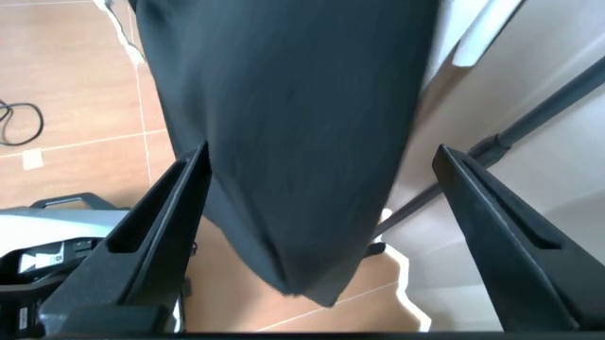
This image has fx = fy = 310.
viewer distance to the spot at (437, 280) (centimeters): 92.5
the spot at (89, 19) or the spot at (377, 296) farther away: spot at (89, 19)
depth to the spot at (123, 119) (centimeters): 119.6
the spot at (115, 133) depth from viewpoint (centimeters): 116.6
